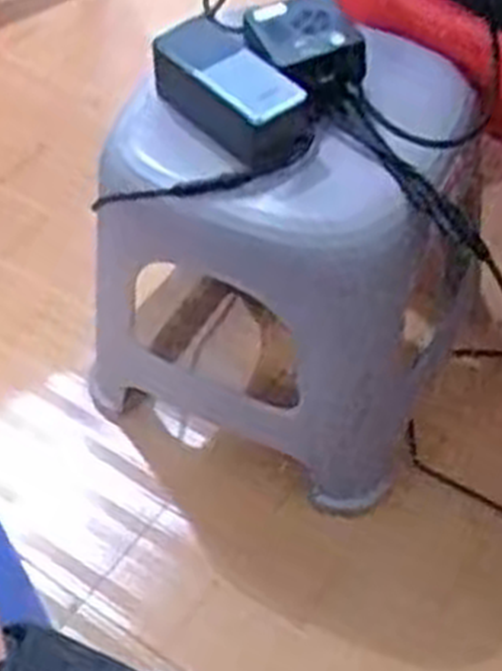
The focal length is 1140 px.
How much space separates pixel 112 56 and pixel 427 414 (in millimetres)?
877

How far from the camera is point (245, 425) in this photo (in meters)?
1.050

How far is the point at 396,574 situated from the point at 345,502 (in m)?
0.078

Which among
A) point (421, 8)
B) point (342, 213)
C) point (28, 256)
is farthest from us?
point (28, 256)

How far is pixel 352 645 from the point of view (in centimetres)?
98.3

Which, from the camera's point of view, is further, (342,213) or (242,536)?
(242,536)

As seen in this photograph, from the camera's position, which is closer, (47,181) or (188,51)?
(188,51)

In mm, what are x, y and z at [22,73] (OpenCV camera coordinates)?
(-322, -368, 1622)

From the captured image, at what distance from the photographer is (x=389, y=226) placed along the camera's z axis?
895mm

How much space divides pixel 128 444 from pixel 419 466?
11.18 inches

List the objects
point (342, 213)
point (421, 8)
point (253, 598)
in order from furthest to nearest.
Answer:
point (421, 8) → point (253, 598) → point (342, 213)

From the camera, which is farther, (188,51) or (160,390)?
(160,390)

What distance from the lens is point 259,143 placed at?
3.009 feet

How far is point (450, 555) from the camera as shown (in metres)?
1.016

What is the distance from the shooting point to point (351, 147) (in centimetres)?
92.8

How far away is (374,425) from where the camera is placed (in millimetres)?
1008

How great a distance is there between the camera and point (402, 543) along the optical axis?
1.030 meters

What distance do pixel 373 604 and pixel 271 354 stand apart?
1.041ft

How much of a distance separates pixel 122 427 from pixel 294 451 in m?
0.197

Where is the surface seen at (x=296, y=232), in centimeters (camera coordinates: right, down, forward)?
(3.5, -8.1, 90.4)

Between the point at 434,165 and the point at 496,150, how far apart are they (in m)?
0.302

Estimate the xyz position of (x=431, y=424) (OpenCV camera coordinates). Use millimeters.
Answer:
(169, 83, 1070)

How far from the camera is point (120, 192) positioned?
37.96 inches
